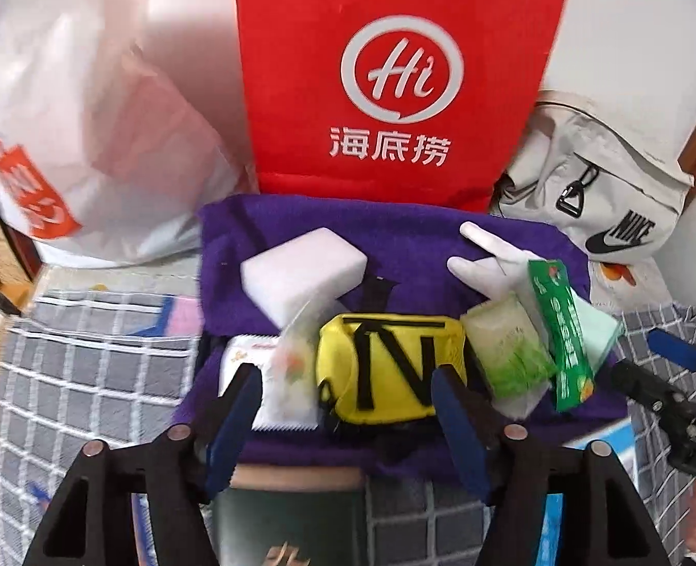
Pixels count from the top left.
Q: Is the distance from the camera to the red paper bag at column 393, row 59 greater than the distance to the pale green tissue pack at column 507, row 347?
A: nope
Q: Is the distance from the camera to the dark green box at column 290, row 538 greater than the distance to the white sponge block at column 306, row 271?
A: nope
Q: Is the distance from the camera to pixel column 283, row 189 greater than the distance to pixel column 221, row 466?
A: yep
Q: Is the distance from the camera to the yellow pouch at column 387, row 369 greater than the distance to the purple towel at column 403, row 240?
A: nope
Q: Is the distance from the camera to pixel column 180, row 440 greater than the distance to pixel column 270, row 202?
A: nope
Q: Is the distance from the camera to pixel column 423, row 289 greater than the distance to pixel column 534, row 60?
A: yep
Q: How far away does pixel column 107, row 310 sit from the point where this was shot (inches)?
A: 8.7 inches
